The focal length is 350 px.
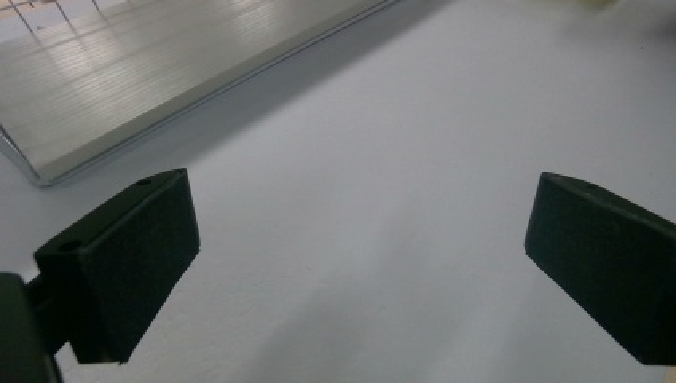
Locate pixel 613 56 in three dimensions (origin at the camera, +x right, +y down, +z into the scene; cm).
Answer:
(22.3, -11.0, 27.9)

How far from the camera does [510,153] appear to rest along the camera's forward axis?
0.208 meters

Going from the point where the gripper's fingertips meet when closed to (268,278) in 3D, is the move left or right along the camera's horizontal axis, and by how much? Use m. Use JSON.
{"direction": "left", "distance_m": 0.041}

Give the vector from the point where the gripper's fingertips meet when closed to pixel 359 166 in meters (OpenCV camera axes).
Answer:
(0.002, -0.016, 0.087)

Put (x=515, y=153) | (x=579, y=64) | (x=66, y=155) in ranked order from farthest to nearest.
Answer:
(x=579, y=64), (x=515, y=153), (x=66, y=155)

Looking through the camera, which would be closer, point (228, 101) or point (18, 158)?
point (18, 158)

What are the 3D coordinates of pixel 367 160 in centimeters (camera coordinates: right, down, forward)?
(1.7, -1.8, 20.2)

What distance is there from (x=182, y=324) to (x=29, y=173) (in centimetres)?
12.0

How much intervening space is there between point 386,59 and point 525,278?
18.8 cm

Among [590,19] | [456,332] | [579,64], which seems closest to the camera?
[456,332]

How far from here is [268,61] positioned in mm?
253

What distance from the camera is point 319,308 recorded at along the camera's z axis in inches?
5.78

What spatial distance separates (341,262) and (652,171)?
0.193m

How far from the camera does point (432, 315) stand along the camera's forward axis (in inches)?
5.75

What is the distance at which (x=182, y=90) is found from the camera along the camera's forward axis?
0.217 m

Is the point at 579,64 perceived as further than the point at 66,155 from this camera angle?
Yes

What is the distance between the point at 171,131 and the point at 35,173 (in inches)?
2.75

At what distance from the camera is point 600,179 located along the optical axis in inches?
7.75

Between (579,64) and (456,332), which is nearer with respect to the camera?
(456,332)

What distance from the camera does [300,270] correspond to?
158 mm

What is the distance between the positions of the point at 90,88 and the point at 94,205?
0.289ft

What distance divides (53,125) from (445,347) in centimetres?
23.7

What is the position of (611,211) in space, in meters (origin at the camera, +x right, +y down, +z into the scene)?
(0.055, 0.004, 0.068)

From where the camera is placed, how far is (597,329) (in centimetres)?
14.3

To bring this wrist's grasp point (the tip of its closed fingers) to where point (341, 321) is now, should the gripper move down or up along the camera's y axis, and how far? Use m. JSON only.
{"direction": "down", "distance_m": 0.052}

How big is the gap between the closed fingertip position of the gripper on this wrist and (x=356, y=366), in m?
0.069

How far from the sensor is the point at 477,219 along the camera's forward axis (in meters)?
0.178
